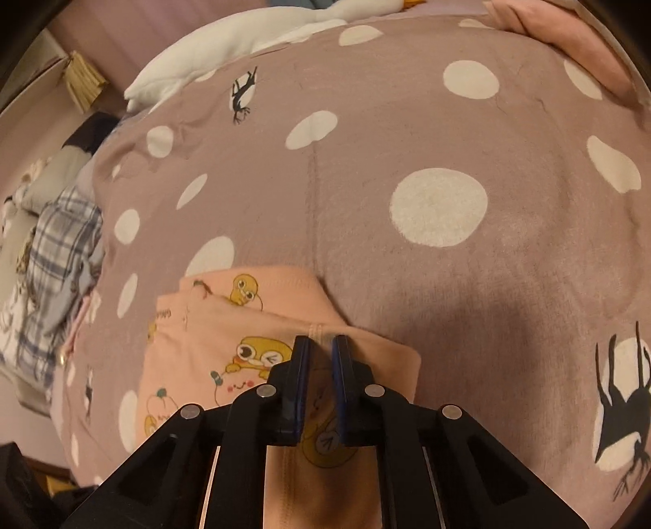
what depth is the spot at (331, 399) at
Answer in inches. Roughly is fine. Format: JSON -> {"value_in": 4}
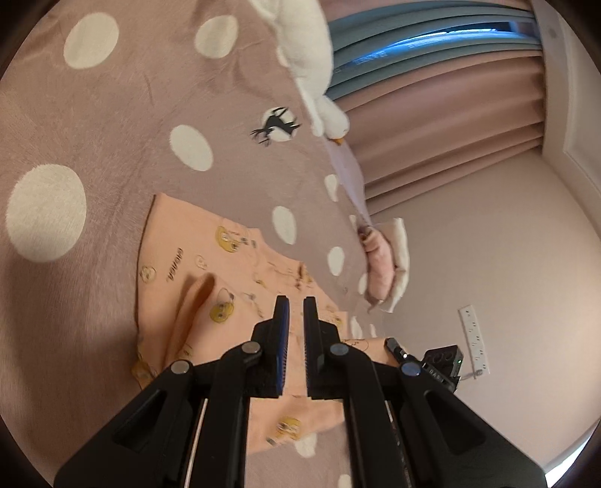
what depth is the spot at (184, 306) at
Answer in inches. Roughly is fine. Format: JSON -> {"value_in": 6}
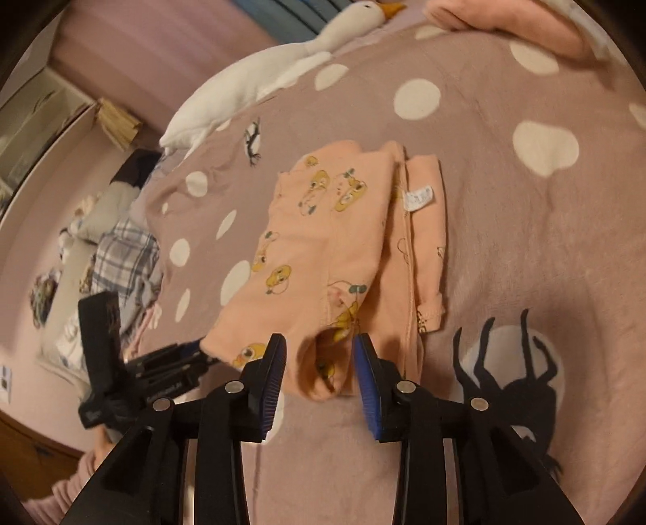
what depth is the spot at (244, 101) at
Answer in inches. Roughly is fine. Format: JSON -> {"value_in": 19}
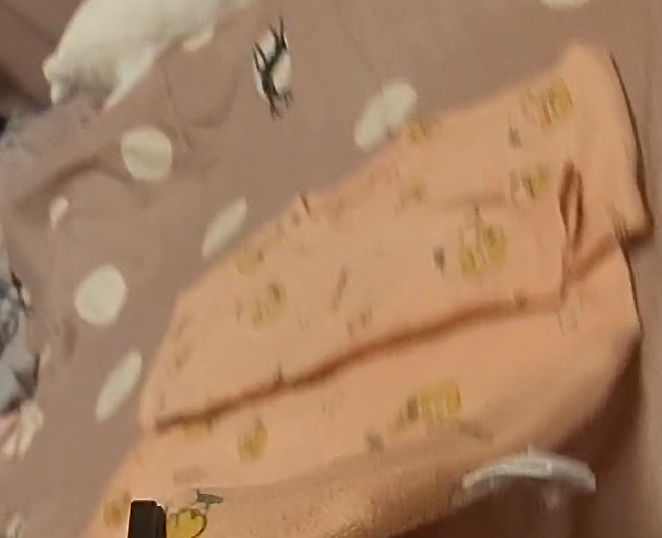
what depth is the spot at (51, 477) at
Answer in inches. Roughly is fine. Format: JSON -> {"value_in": 20}
